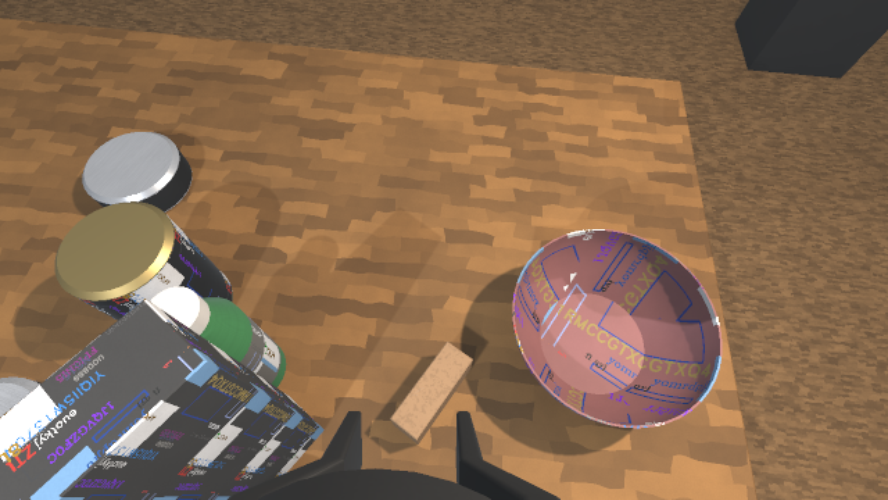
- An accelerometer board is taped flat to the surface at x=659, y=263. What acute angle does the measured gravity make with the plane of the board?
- 17°.
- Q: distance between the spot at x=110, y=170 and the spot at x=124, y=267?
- 7.2 inches.
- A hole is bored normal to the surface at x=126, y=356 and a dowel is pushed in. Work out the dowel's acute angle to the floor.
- 90°.
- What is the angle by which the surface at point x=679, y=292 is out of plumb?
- 23°.
